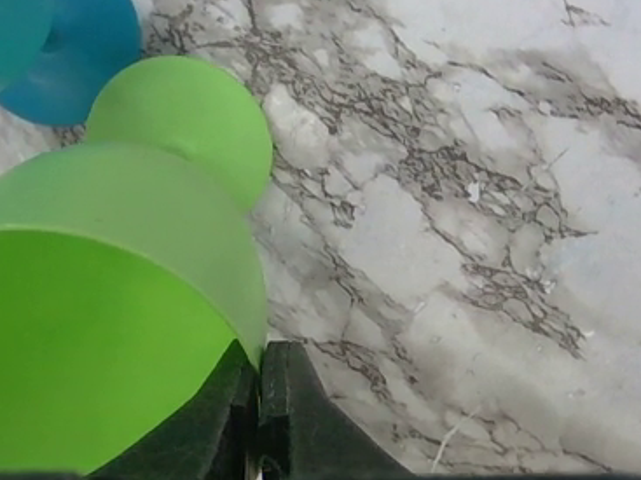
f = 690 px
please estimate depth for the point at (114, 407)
The point at (114, 407) has a depth from the camera of 17.4 cm.
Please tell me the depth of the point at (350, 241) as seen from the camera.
As far as I can tell, the point at (350, 241) is 31.0 cm from the camera.
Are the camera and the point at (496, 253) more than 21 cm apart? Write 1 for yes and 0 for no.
1
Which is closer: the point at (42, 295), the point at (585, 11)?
The nearer to the camera, of the point at (42, 295) and the point at (585, 11), is the point at (42, 295).
